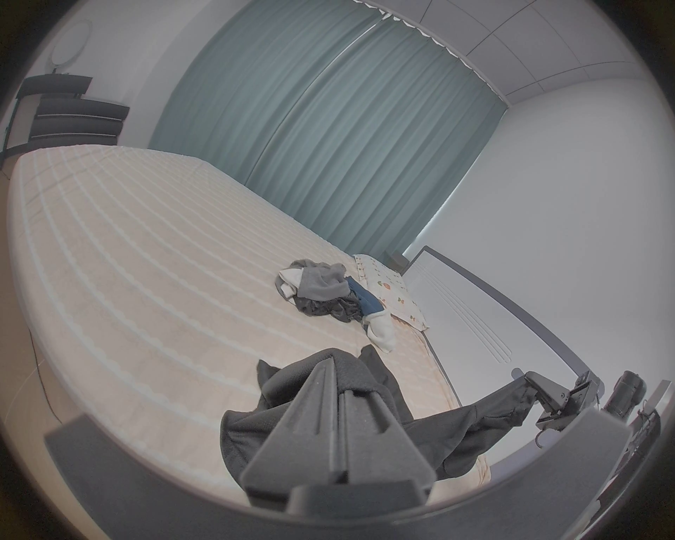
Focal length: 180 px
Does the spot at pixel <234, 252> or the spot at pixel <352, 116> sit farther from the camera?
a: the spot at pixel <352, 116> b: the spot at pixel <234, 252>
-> a
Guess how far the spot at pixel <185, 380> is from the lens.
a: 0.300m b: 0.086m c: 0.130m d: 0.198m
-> d
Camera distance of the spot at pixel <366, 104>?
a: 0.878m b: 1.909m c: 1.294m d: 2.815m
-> c
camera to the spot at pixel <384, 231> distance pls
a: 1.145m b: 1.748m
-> b
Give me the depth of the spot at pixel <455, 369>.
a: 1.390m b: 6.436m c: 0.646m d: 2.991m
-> c
